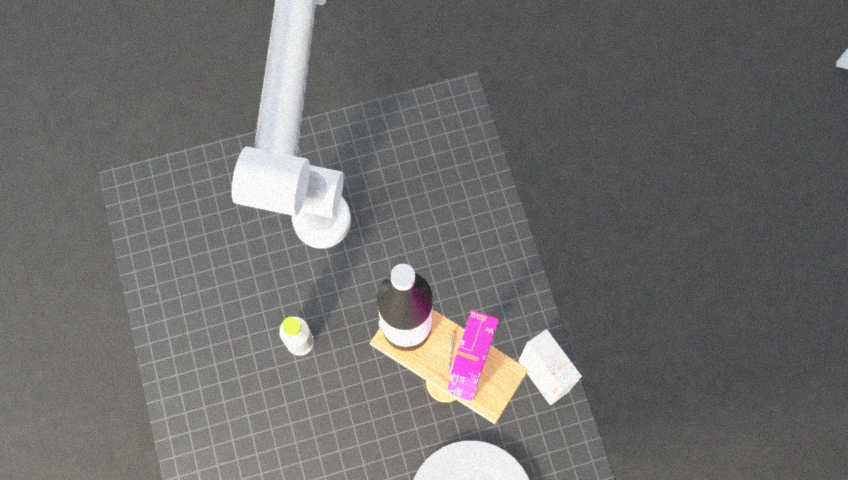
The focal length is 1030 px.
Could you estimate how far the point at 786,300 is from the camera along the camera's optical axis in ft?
8.583

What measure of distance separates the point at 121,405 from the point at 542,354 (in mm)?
1316

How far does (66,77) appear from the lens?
2.806 m

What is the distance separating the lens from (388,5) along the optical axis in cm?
287.1

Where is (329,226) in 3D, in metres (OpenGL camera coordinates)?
(-0.169, 0.024, -1.839)

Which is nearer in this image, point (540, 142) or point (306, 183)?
point (306, 183)

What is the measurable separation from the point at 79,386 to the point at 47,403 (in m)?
0.086

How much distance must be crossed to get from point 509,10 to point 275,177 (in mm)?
1656

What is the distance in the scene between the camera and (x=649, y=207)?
2.691 m

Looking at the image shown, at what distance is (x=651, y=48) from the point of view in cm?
283.0

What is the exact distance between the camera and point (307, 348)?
5.881 ft

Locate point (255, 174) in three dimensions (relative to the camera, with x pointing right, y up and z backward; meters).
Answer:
(-0.225, 0.087, -1.370)

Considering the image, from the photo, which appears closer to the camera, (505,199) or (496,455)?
(496,455)

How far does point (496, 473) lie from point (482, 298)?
309 millimetres

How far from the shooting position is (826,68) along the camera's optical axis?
9.221ft

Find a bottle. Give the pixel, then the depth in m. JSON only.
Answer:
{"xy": [296, 335], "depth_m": 1.713}

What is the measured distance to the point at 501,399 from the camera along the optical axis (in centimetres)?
154.4
